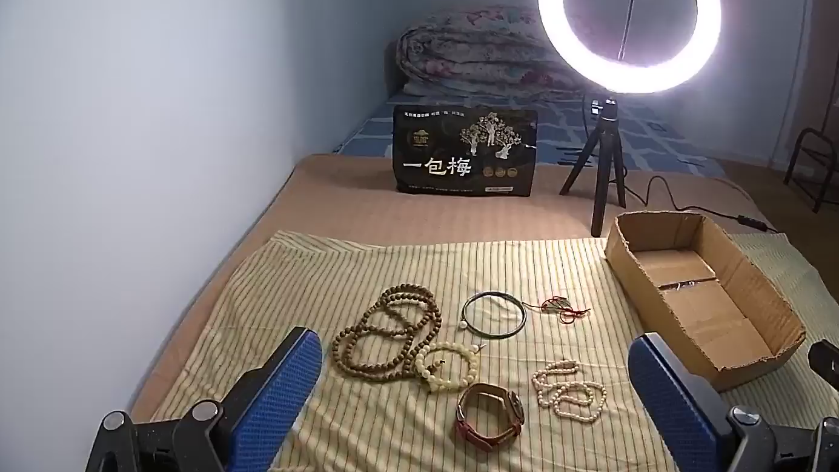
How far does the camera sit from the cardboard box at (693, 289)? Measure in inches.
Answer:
16.8 inches
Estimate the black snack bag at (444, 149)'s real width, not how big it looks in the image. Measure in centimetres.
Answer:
14.3 centimetres
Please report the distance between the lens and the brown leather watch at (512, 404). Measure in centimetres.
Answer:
29.1 centimetres
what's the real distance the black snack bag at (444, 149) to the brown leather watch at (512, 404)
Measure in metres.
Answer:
0.417 metres
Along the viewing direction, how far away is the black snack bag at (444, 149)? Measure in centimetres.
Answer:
59.5 centimetres
